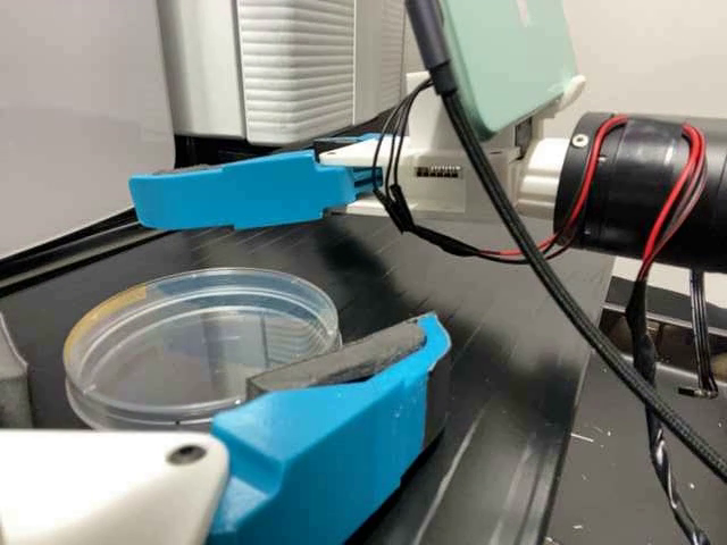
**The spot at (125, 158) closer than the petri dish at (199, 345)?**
no

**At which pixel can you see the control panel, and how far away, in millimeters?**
no control panel in this image

